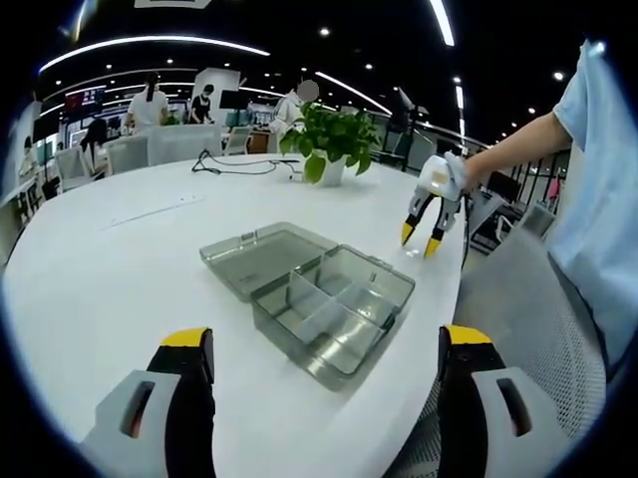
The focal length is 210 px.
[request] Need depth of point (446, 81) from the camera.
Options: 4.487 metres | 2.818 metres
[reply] 2.818 metres
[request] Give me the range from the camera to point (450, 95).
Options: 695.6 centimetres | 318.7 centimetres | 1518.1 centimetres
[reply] 318.7 centimetres
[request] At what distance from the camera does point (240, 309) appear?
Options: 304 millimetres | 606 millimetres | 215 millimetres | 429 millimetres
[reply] 215 millimetres
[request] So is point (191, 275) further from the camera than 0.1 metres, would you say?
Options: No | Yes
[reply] Yes
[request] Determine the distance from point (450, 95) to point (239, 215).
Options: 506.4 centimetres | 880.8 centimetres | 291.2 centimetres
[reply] 506.4 centimetres
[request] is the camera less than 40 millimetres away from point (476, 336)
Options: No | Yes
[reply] No
